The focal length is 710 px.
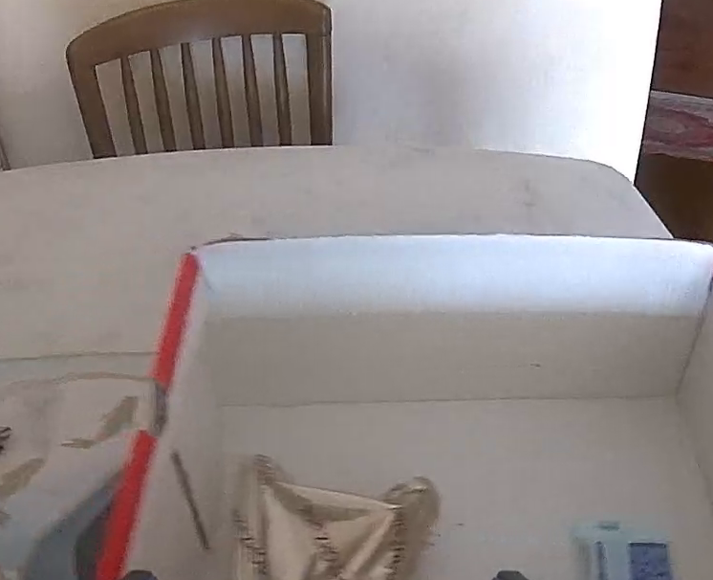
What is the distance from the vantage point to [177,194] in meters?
0.61

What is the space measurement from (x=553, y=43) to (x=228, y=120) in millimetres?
600

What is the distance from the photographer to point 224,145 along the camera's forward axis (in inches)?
50.07

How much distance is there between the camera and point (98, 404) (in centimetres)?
40.9

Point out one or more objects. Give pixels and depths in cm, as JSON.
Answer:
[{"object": "crumpled silver pouch", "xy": [334, 540], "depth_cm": 27.8}, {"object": "table", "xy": [344, 195], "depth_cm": 59.5}, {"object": "blue packet", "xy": [631, 564], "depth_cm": 29.2}]

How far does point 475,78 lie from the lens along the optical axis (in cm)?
126.2

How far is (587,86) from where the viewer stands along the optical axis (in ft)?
4.14

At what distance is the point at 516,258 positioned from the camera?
0.35 m

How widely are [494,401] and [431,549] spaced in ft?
0.35

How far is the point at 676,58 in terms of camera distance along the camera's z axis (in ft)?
8.96

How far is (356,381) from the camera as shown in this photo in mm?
389

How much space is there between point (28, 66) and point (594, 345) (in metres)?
1.23

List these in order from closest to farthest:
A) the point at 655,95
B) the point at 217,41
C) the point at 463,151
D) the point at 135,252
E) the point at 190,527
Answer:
the point at 190,527
the point at 135,252
the point at 463,151
the point at 217,41
the point at 655,95

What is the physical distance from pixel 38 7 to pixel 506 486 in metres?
1.22

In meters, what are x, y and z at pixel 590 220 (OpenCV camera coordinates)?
(0.190, -0.061, 0.564)

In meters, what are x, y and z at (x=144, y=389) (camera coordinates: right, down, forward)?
(-0.129, 0.058, 0.418)

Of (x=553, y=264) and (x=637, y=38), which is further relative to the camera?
(x=637, y=38)

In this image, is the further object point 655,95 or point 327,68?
point 655,95
